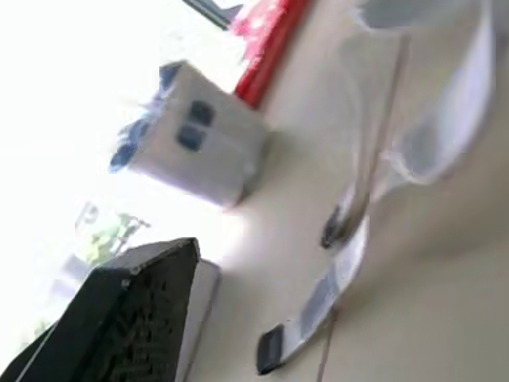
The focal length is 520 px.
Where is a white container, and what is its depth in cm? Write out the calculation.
Pixel: (203, 140)
Edges: (148, 116), (252, 187)
Apparent size = √((252 − 148)² + (187 − 116)²) = 126 px
Actual size ≈ 12.2 cm
Depth = focal length × actual size ÷ apparent size = 520 × 12.2 ÷ 126 = 50.3 cm
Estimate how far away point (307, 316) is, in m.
0.309
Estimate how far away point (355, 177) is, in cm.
34.2
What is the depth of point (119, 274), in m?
0.072
